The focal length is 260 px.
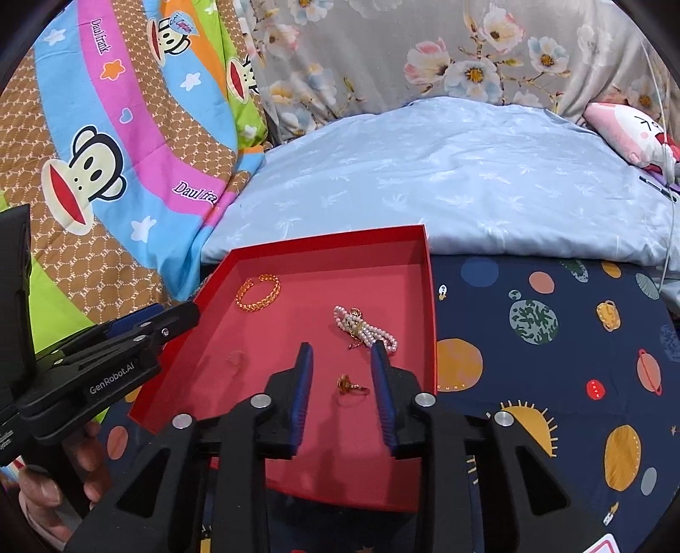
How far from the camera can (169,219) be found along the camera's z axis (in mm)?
405

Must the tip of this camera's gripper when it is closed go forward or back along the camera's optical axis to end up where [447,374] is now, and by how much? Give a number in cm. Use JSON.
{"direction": "forward", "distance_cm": 5.1}

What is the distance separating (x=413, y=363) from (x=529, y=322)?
0.113 meters

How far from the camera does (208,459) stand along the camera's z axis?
2.45 inches

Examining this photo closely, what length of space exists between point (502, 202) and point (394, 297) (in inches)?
7.58

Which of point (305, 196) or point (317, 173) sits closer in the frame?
point (305, 196)

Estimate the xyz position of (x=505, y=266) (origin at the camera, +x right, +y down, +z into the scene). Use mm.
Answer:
(175, -22, 243)

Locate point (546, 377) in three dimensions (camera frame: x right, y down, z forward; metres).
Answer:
(0.158, 0.070, 0.148)

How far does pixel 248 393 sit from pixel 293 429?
166 mm

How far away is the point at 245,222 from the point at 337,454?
0.362 meters

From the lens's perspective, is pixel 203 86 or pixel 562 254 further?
pixel 203 86

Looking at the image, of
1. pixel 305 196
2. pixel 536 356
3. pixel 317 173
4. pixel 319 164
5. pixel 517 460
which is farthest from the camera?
pixel 319 164

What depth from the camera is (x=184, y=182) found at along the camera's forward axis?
1.522 feet

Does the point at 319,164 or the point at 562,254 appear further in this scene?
the point at 319,164

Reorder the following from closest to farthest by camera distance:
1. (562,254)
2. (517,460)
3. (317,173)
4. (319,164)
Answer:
1. (517,460)
2. (562,254)
3. (317,173)
4. (319,164)

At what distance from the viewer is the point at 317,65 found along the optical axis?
720 mm

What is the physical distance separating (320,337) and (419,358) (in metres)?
0.093

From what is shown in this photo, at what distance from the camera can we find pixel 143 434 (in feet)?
0.623

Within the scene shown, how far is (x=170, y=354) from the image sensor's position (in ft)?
0.706

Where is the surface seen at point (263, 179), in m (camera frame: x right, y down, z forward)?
(-0.181, -0.249, 0.561)

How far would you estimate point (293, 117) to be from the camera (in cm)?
91.6

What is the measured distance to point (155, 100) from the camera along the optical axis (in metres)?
0.400

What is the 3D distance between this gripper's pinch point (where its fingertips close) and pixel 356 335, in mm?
98

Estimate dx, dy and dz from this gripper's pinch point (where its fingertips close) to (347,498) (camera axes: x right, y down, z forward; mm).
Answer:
(3, 101, 1)

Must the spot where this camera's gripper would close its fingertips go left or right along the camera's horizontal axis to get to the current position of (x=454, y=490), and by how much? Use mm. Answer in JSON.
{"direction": "right", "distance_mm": 24}

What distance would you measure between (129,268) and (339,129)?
758 mm

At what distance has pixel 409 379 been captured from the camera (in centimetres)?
9.2
